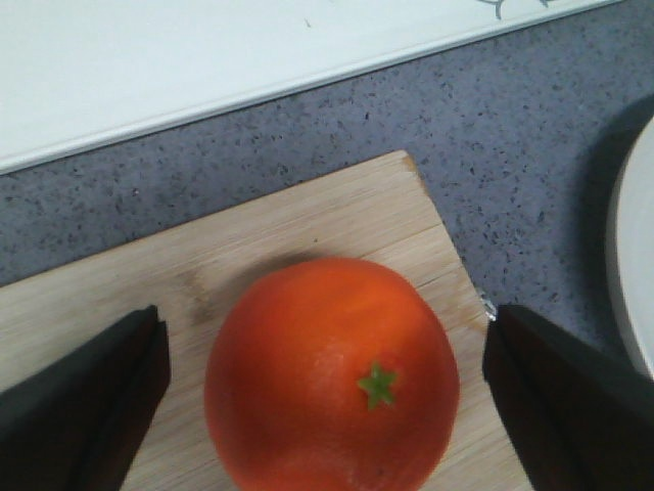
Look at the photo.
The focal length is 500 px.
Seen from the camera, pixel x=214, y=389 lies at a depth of 5.1 inches.
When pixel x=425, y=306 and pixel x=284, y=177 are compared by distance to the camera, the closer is pixel x=425, y=306.
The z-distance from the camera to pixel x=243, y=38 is 8.5 inches.
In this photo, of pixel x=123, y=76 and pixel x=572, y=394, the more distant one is pixel x=123, y=76.
